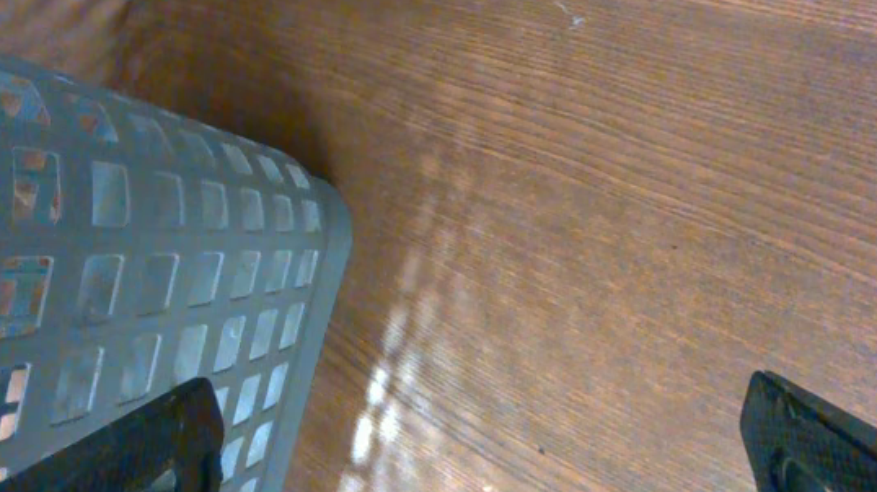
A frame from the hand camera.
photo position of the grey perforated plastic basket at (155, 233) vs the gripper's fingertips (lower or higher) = higher
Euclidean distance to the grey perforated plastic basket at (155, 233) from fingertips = 0.162 m
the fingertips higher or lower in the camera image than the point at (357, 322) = lower
